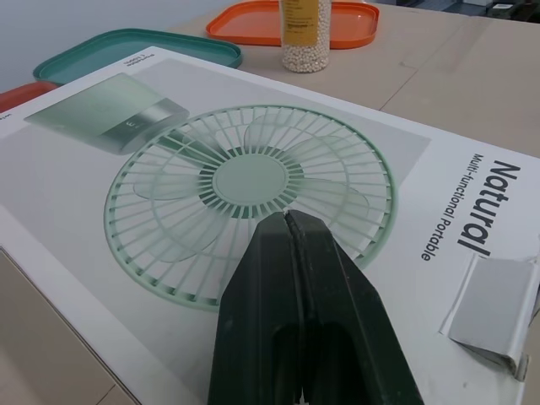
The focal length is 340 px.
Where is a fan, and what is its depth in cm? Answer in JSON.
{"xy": [188, 198], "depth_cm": 12.7}
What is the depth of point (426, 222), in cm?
11.4
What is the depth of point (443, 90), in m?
0.344
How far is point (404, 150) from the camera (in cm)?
14.1
